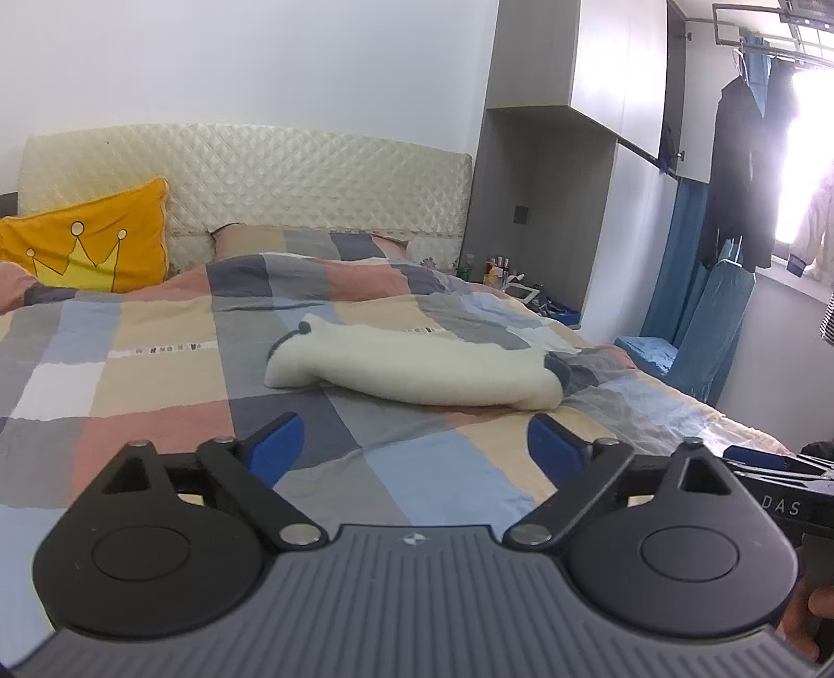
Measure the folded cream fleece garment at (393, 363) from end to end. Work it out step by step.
Actual size ≈ 51.6 cm
Opposite edges: (272, 349), (568, 385)
Size in the image = √((568 − 272)² + (385 − 349)²) = 298 px
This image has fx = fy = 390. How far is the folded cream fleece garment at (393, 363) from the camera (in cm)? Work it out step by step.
Distance from the camera = focal length × actual size / size in the image = 390 × 51.6 / 298 = 67.5 cm
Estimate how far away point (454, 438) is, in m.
0.58
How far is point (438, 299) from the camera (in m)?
1.19
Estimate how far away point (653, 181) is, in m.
1.58
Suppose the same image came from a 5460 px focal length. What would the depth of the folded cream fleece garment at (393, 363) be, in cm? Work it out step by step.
Distance from the camera = focal length × actual size / size in the image = 5460 × 51.6 / 298 = 945.4 cm
